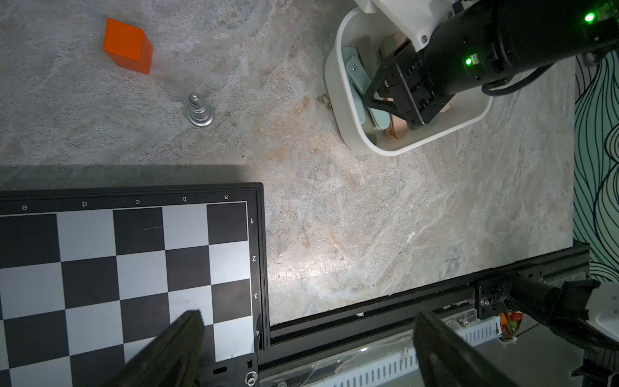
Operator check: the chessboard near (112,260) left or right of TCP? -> left
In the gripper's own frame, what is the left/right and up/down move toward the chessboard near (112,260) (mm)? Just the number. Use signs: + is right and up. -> (-176, -49)
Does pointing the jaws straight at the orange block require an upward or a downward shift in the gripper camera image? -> up
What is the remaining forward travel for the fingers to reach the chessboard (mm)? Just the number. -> 90
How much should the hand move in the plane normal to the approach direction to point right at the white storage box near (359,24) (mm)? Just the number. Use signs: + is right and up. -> (68, 145)
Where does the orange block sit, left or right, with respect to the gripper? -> left
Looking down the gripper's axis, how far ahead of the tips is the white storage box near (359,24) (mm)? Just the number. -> 268
